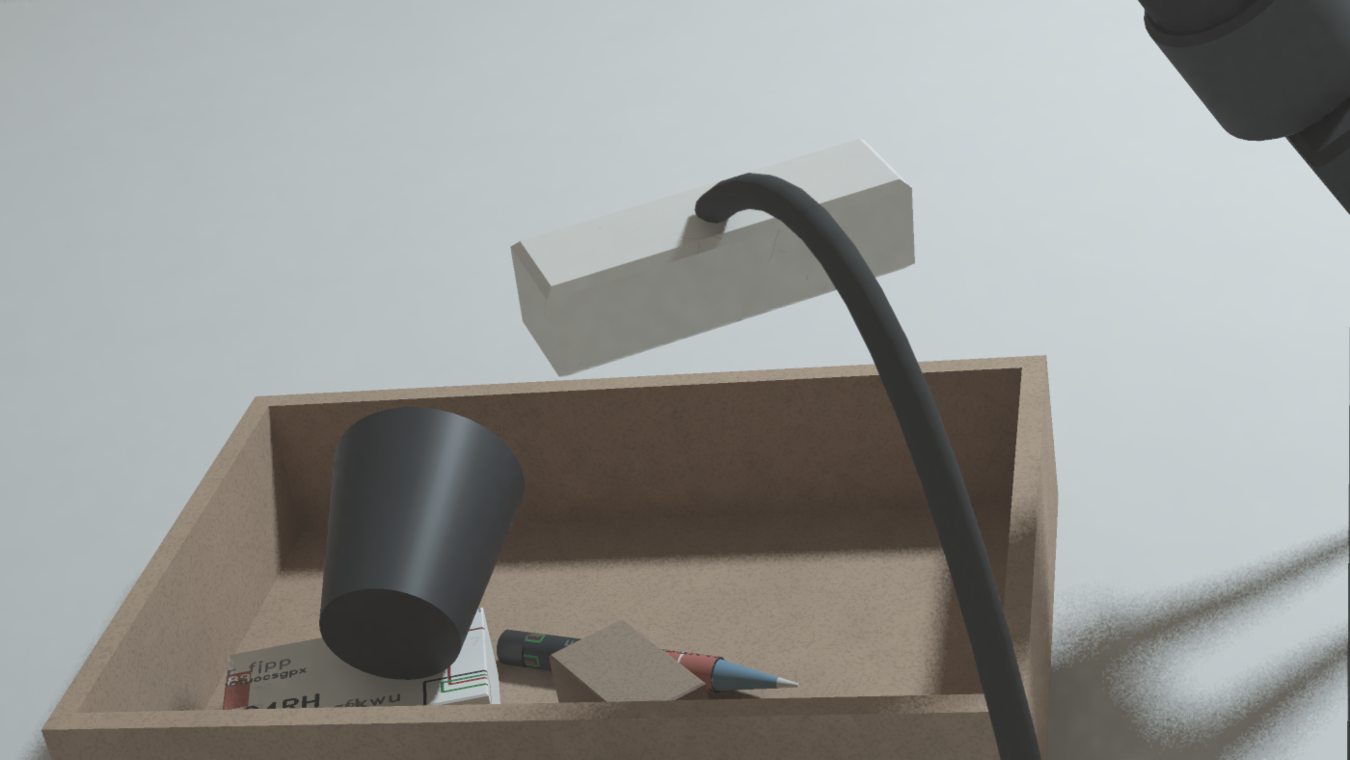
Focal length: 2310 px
From where the picture was taken, the surface at [225, 190] is about 1.6 m away.
The distance between the lens and the cup at [413, 538] is 0.9 m.
Looking through the camera, the surface at [1176, 90] is about 1.5 m away.
